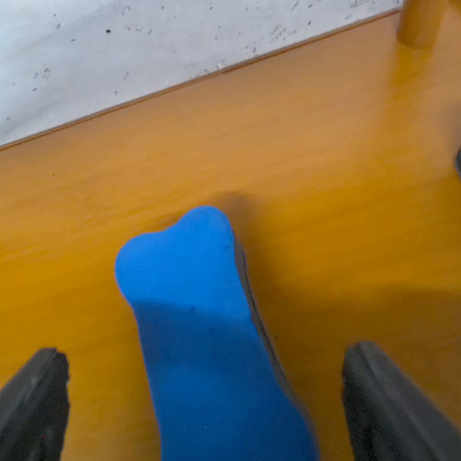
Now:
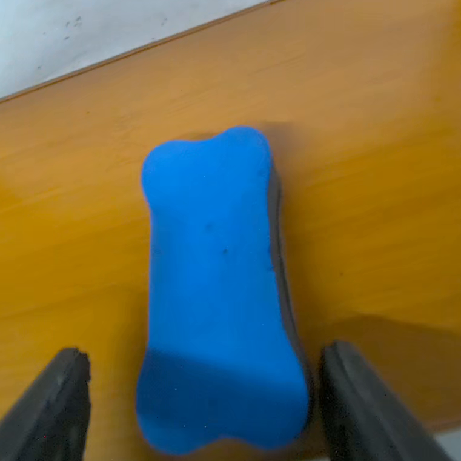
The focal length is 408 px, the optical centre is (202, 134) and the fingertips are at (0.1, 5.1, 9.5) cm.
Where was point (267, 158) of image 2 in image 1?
[229, 234]
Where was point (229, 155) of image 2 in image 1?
[196, 240]
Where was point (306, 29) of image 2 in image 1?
[254, 95]
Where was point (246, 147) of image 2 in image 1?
[209, 228]
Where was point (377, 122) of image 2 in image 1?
[318, 191]
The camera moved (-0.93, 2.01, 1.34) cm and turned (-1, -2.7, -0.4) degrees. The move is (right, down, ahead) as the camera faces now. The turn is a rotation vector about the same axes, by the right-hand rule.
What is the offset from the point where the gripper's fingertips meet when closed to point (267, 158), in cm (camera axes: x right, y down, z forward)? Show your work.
Same point in image 1: (229, 234)
Lens distortion: small, but non-square pixels can throw off triangulation
Depth by eye ≈ 11.0 cm
Right of the camera = (x − centre x) × depth ÷ focal length = (267 − 202) × 11.0 ÷ 408 = 1.8 cm
Down from the camera = (y − centre y) × depth ÷ focal length = (158 − 134) × 11.0 ÷ 408 = 0.6 cm
From the fingertips = (right, down, depth) − fingertips = (1.8, 0.6, 11.0) − (0.1, 5.1, 9.5) = (1.7, -4.5, 1.5) cm
Would closing now pinch that exact spot? no
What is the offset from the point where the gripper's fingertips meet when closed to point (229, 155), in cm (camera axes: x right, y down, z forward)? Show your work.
Same point in image 1: (196, 240)
Lens distortion: small, but non-square pixels can throw off triangulation
Depth by eye ≈ 11.3 cm
Right of the camera = (x − centre x) × depth ÷ focal length = (229 − 202) × 11.3 ÷ 408 = 0.7 cm
Down from the camera = (y − centre y) × depth ÷ focal length = (155 − 134) × 11.3 ÷ 408 = 0.6 cm
From the fingertips = (right, down, depth) − fingertips = (0.7, 0.6, 11.3) − (0.1, 5.1, 9.5) = (0.6, -4.5, 1.8) cm
Would closing now pinch that exact spot? no
